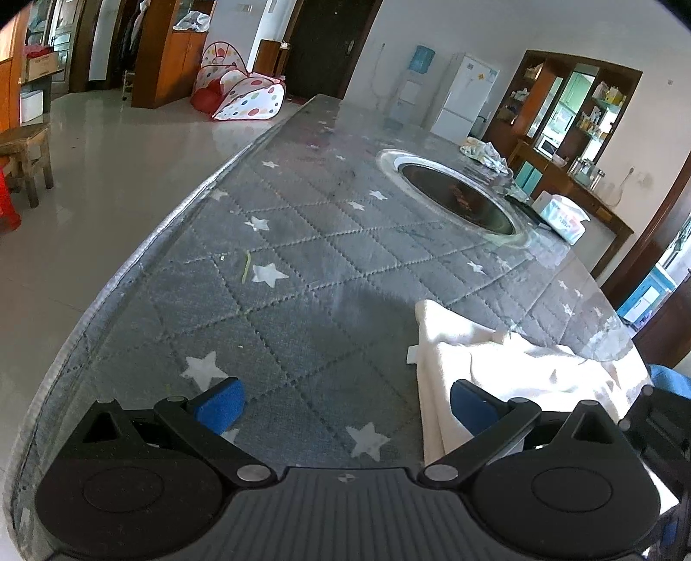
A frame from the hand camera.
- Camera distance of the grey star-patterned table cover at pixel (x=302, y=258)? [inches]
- 9.9 inches
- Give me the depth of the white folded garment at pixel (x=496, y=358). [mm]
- 207 millimetres
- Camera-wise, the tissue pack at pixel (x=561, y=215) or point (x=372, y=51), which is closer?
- The tissue pack at pixel (x=561, y=215)
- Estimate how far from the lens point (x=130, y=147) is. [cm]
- 165.9 centimetres
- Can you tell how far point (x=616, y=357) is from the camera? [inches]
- 13.3 inches
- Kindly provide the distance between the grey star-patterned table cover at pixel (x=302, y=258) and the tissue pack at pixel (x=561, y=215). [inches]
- 25.7 inches
